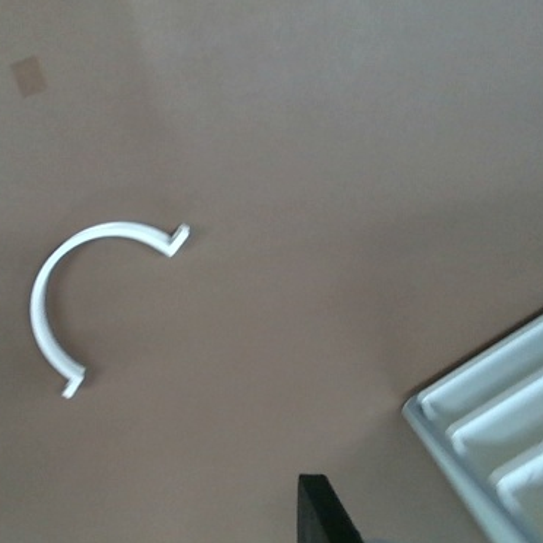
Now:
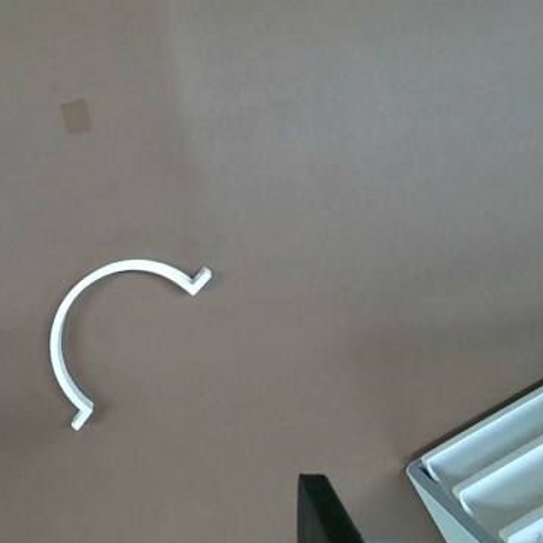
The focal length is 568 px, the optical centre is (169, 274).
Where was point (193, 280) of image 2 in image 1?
[171, 239]
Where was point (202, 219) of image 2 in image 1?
[174, 174]
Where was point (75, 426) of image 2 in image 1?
[66, 395]
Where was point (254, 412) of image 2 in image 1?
[246, 364]
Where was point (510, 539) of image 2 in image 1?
[502, 480]
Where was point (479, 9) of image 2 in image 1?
out of view
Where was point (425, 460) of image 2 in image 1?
[422, 398]
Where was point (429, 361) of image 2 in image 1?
[424, 299]
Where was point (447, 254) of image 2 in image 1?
[439, 187]
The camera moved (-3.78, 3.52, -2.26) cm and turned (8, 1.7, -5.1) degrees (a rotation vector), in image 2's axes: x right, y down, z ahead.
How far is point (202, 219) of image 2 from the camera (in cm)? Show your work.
Match in image 1: (174, 174)
Lens distortion: small
Corrected for the turn = (174, 174) rotated by (-8, -1.7, 5.1) degrees = (162, 254)
Shift in x = 162 - 202 = -40 px
Pixels from centre = 162 - 169 = -7 px
Depth = (focal length * move right - pixels from centre * move ahead) / shift = (568 * (-3.78) - (-7) * (-2.26)) / (-40) = (-2147.04 - 15.82) / (-40) = -2162.86 / (-40) = 54.1 cm
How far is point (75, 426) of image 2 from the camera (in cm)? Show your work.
Match in image 1: (66, 395)
Lens distortion: small
Corrected for the turn = (66, 395) rotated by (-8, -1.7, 5.1) degrees = (30, 471)
Shift in x = 30 - 75 = -45 px
Pixels from centre = 30 - 169 = -139 px
Depth = (focal length * move right - pixels from centre * move ahead) / shift = (568 * (-3.78) - (-139) * (-2.26)) / (-45) = (-2147.04 - 314.14) / (-45) = -2461.18 / (-45) = 54.7 cm
